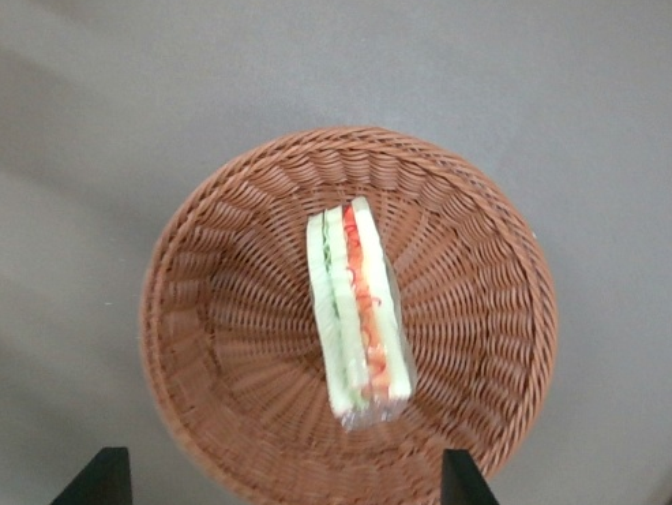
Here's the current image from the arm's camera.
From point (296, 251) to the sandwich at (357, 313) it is 99 mm.
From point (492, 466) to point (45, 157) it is 412 mm.
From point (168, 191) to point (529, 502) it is 395 mm.
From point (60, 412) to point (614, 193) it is 484 mm.
